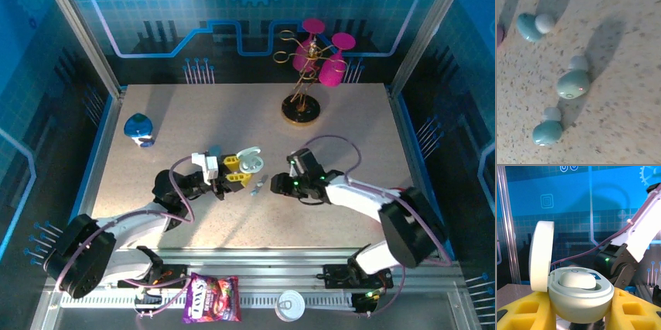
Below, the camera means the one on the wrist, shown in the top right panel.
[request] From where the camera is, is the spot at pixel [570, 86] the more distant one compared to the spot at pixel [530, 82]?
[reply] No
[request] How much farther away does the light blue earbud at pixel [530, 26] sit than the spot at pixel [618, 91]? (Unit: cm) Round it.
[reply] 3 centimetres farther.
[request] How far does the spot at pixel [612, 20] lie from the point of view of this shot? (Unit: cm) Round it.
[reply] Estimated at 15 centimetres.
[request] Work out how far the spot at pixel [545, 16] is from the camera's viewpoint. (Unit: cm) Round it.
[reply] 17 centimetres.
[request] Estimate the real-world distance between the spot at pixel [612, 20] and the light blue earbud at pixel [530, 26]. (Unit: cm) Round it.
[reply] Just about 6 centimetres.
[request] the depth at the spot at pixel [549, 132]? (Unit: cm) Round it.
[reply] That's 17 centimetres.
